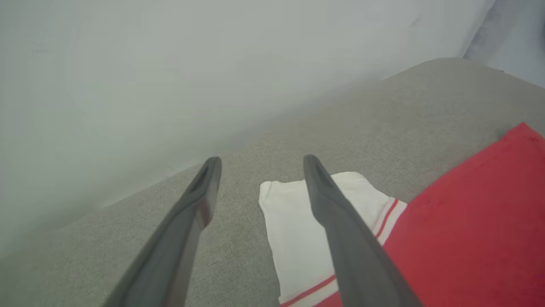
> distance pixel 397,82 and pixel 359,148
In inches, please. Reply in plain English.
About 8.8 inches apart.
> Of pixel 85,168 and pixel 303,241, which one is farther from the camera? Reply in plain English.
pixel 85,168
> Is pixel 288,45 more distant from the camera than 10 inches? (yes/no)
Yes.
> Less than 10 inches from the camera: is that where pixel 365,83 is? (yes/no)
No.
